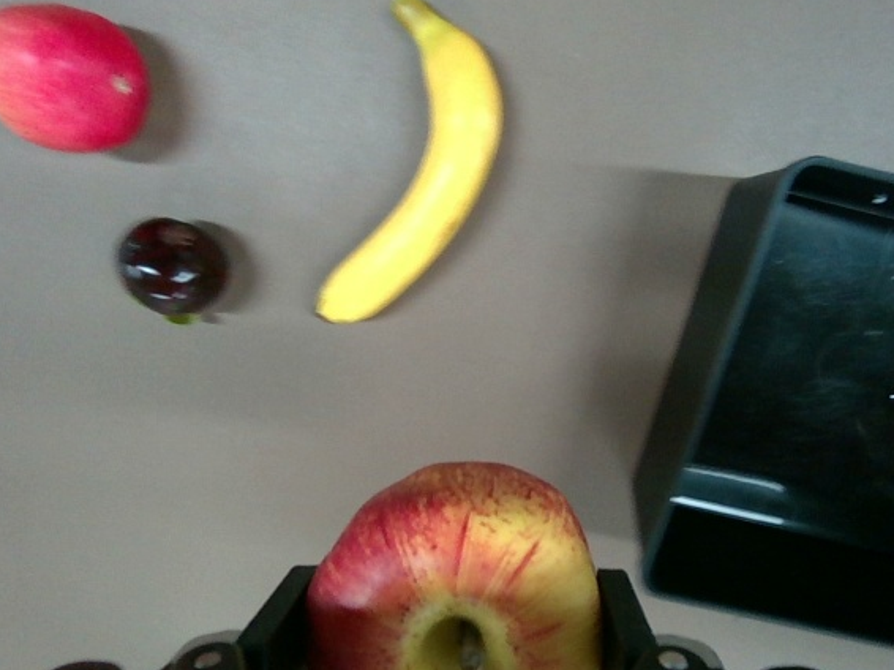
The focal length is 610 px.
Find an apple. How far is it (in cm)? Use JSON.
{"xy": [454, 599], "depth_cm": 12.7}
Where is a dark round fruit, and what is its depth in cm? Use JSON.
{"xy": [172, 267], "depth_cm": 35.4}
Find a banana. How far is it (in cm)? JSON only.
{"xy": [419, 228], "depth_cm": 35.1}
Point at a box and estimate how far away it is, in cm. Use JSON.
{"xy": [815, 473], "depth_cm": 42.7}
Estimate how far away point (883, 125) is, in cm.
35.3
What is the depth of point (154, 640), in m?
0.513
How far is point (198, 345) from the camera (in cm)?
42.3
